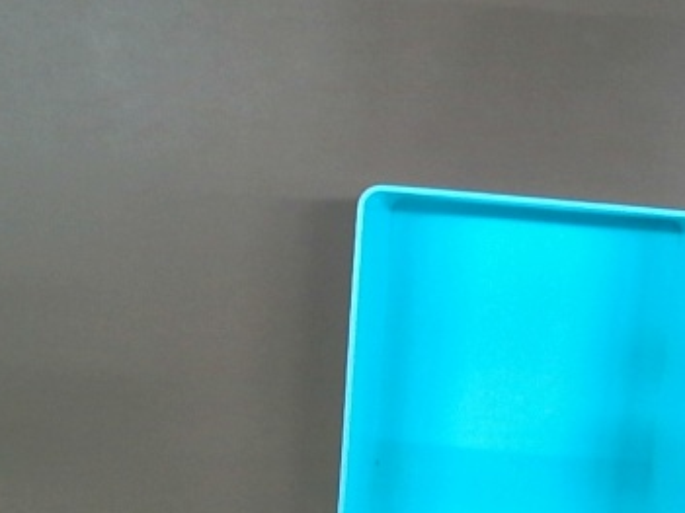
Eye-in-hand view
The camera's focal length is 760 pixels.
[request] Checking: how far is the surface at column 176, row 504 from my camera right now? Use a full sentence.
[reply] The camera is separated from the surface at column 176, row 504 by 63 cm.
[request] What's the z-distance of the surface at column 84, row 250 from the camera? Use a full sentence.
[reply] The range from the camera to the surface at column 84, row 250 is 62 cm.
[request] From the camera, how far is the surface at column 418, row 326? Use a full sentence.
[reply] The distance from the camera to the surface at column 418, row 326 is 58 cm.
